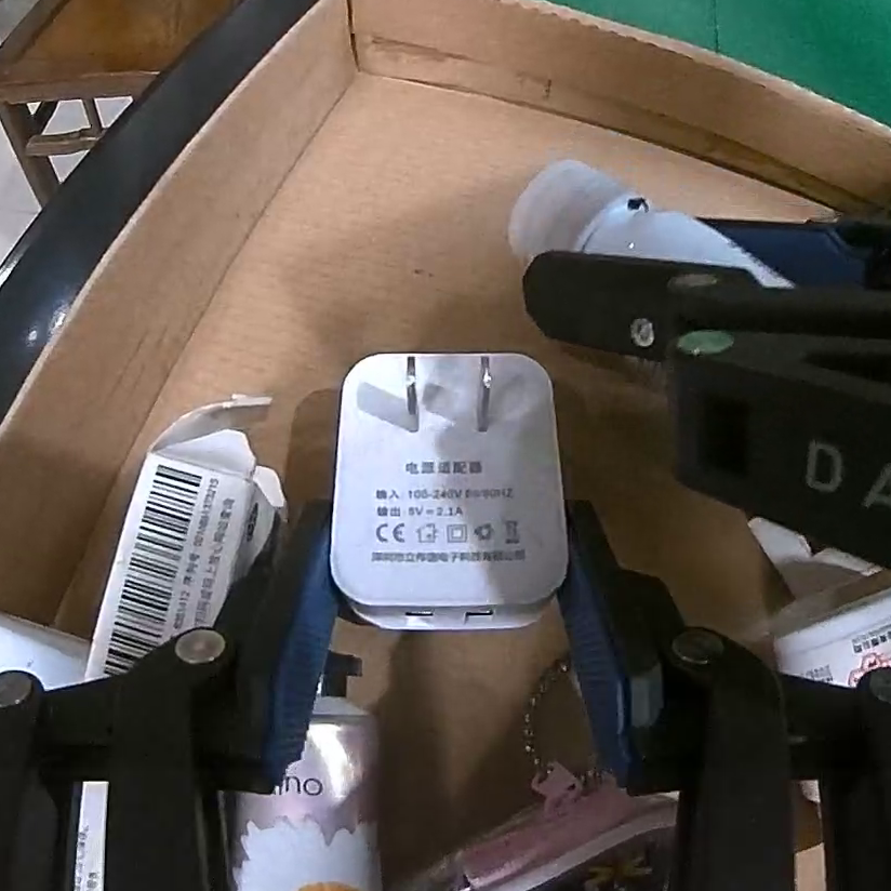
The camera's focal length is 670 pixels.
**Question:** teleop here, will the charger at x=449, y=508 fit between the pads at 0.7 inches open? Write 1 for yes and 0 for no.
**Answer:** 0

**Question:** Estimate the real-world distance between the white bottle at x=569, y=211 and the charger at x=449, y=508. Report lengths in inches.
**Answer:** roughly 2.8 inches

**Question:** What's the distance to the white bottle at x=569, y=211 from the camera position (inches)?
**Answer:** roughly 5.6 inches

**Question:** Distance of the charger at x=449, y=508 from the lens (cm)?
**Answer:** roughly 10.5 centimeters

